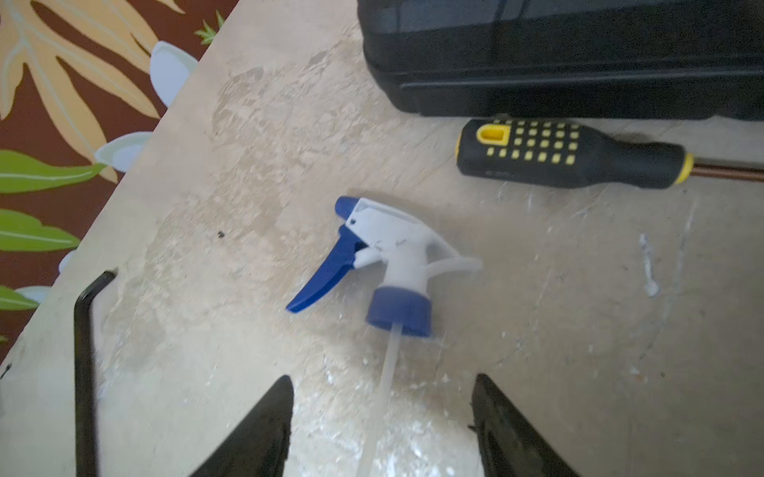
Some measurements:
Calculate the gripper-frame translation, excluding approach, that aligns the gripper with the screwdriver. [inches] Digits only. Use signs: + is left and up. (-3.3, +2.6)
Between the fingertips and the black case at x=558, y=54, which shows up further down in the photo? the fingertips
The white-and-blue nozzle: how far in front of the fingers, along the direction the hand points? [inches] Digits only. 2.5
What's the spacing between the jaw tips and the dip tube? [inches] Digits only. 1.9
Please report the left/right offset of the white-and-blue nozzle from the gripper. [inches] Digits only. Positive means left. -0.2
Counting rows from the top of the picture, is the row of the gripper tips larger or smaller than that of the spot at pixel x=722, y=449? smaller
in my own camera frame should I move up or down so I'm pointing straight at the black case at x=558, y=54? up
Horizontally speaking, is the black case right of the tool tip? yes
